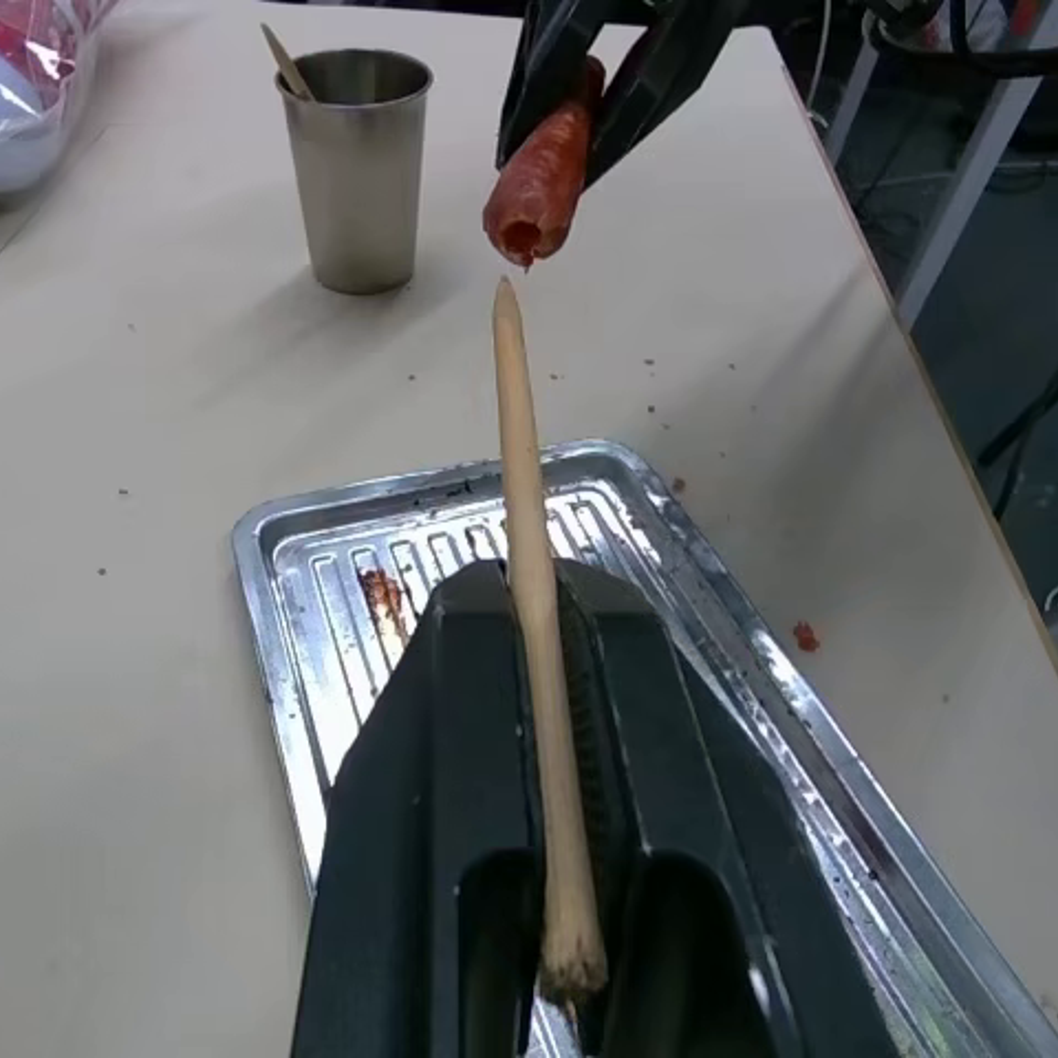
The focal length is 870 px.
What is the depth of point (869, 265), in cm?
42.1
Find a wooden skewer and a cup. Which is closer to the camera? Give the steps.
Wooden skewer: pixel (532, 642), depth ≈ 7.9 cm
Cup: pixel (358, 168), depth ≈ 34.7 cm
Compare the depths: 7.9 < 34.7
Answer: wooden skewer
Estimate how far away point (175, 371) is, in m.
0.338
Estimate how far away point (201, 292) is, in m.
0.378
